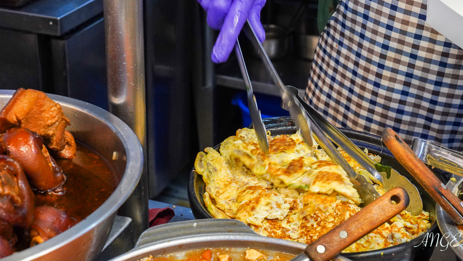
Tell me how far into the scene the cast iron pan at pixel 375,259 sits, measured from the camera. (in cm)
Around 90.9cm.
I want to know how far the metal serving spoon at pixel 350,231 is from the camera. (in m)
Estimated at 0.868m.
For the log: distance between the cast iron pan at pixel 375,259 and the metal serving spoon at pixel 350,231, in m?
Estimated: 0.066m.
